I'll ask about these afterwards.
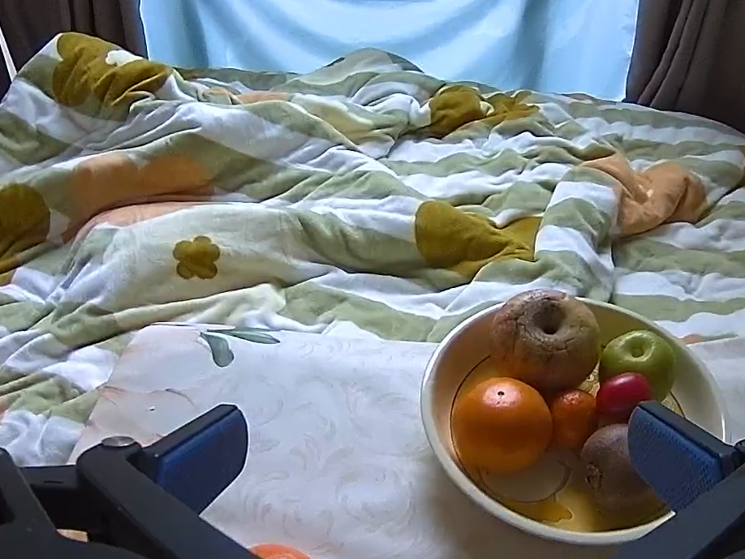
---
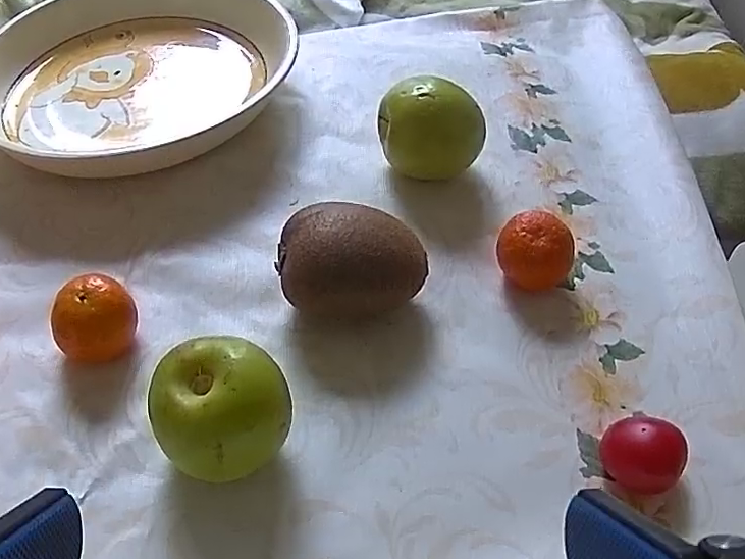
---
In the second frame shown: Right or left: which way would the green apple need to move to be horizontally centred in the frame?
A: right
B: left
A
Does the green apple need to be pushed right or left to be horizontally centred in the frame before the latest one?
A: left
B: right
A
